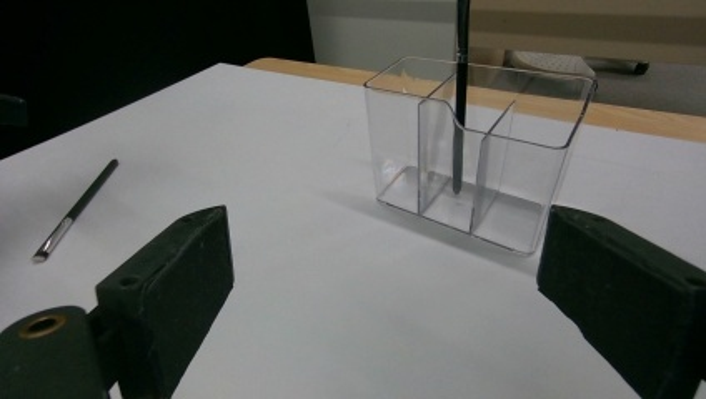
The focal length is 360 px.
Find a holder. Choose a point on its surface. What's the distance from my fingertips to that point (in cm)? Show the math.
Where the fingertips would meet: pixel (380, 227), depth: about 11.2 cm
Holder: pixel (525, 105), depth: about 24.0 cm
Forward = object depth - fingertip depth = 24.0 - 11.2 = 12.8 cm
Right of the fingertips: about 10.7 cm
Down from the fingertips: about -7.2 cm
Total distance = sqrt(forward^2 + right^2 + down^2) = sqrt(12.8^2 + 10.7^2 + (-7.2)^2) = 18.2 cm
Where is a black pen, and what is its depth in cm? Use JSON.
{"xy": [463, 78], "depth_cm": 24.7}
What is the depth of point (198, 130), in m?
0.447
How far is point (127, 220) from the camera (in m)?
0.324
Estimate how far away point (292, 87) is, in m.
0.520
